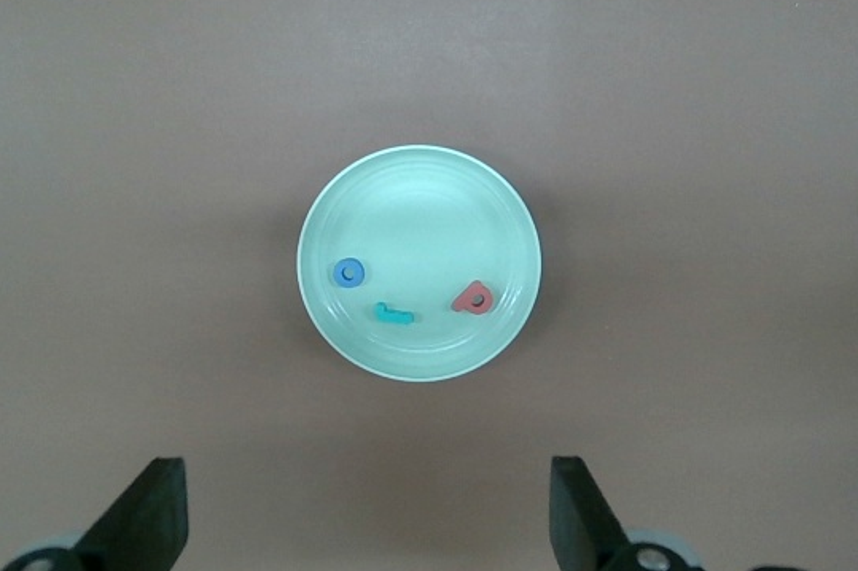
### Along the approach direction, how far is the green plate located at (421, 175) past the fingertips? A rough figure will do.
Approximately 0.35 m.

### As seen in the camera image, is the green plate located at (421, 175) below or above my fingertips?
Above.

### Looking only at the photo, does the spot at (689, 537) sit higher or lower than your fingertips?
Lower.

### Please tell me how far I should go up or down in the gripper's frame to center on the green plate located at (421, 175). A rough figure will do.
0.08 m up.

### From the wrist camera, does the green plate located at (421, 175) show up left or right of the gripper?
Right.

